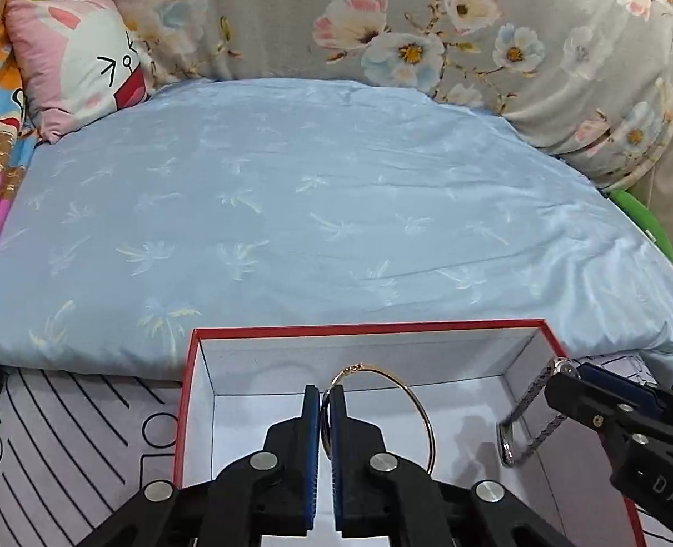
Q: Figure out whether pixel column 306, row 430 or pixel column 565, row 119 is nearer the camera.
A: pixel column 306, row 430
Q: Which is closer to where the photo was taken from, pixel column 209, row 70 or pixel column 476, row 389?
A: pixel column 476, row 389
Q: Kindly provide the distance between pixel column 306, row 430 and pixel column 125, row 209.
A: about 29.6 cm
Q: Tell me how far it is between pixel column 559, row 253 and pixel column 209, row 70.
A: about 87.6 cm
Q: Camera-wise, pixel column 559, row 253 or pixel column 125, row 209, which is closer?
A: pixel column 125, row 209
